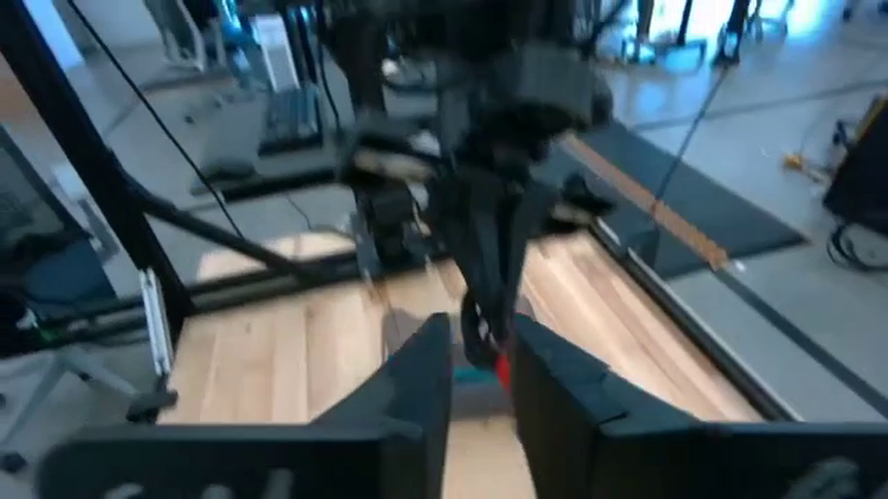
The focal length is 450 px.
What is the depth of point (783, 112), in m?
3.249
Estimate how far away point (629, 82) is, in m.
4.063
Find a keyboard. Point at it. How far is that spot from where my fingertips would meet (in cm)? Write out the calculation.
Where the fingertips would meet: pixel (483, 331), depth ≈ 10.9 cm
Keyboard: pixel (292, 126), depth ≈ 113.6 cm
Ahead = object depth - fingertip depth = 113.6 - 10.9 = 102.7 cm
Right of the fingertips ≈ -38.2 cm
Down from the fingertips ≈ -33.9 cm
Distance = sqrt(ahead^2 + right^2 + down^2) = sqrt(102.7^2 + (-38.2)^2 + (-33.9)^2) = 114.7 cm
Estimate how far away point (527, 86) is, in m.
0.236
